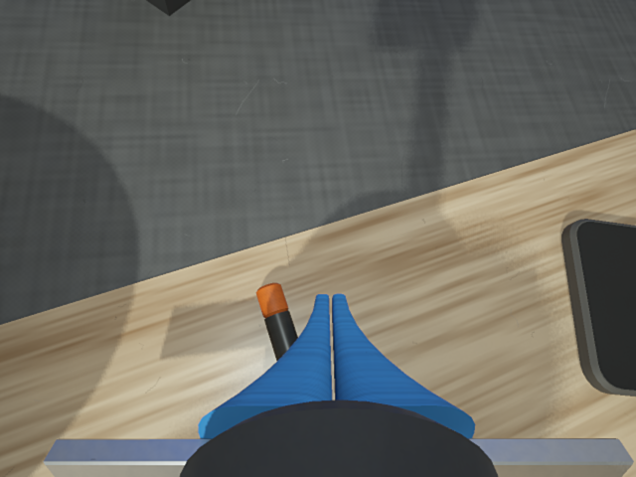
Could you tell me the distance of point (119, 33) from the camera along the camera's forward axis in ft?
0.579

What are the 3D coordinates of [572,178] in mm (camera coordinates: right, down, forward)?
(122, -29, 179)

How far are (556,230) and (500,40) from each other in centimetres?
11.2

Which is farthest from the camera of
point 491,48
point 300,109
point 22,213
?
point 491,48

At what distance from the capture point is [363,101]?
7.10 inches

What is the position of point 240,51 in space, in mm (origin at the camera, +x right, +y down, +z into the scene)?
(-37, -91, 182)

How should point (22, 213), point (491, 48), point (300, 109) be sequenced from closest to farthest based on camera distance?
point (22, 213) → point (300, 109) → point (491, 48)

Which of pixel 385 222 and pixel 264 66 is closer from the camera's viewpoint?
pixel 385 222

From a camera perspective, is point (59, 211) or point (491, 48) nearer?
point (59, 211)

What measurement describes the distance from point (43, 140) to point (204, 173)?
0.066m

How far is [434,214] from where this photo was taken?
163 millimetres

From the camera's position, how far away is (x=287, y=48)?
0.186 m

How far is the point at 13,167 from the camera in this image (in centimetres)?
14.8

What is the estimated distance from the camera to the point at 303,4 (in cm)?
19.7

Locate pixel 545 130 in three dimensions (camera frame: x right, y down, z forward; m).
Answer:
(0.114, -0.054, 0.188)

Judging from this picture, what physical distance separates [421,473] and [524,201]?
0.486ft

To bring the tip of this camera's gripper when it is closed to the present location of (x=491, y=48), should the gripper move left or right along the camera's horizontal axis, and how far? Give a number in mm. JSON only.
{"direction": "right", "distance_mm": 90}

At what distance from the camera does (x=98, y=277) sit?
5.42 inches

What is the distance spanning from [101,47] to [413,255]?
17.0 centimetres

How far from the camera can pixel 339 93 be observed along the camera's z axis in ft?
0.591

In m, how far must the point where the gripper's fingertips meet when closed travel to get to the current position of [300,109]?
0.094

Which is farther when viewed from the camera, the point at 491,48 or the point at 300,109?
the point at 491,48

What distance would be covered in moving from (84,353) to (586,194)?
0.221 m

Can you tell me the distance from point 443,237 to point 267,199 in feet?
0.251

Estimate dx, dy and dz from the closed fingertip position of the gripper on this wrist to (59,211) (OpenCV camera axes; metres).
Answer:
(-0.104, -0.035, 0.009)

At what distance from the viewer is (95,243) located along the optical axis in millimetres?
142
